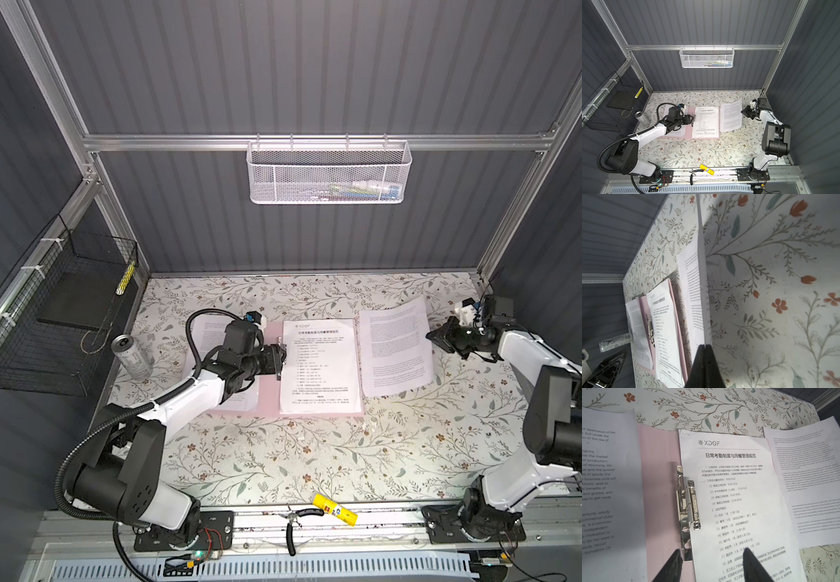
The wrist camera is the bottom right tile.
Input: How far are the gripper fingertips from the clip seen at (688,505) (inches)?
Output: 4
